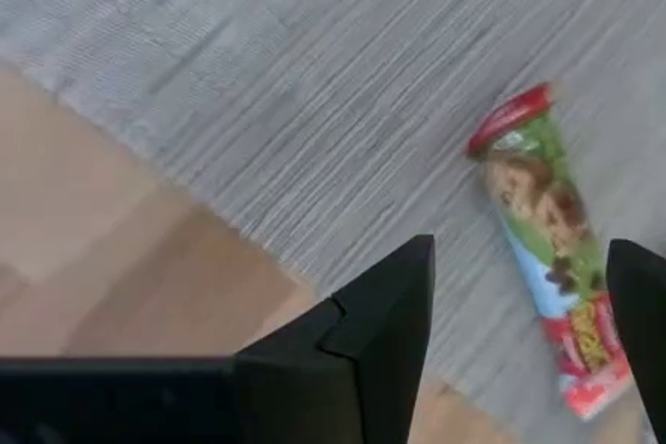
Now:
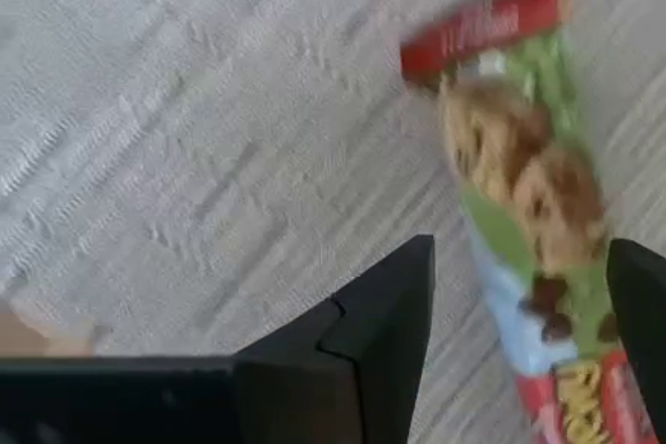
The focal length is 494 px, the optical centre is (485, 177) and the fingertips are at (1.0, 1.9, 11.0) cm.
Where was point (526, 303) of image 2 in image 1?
[549, 274]
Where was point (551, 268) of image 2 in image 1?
[561, 253]
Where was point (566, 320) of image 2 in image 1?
[572, 281]
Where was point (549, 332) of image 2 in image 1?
[564, 290]
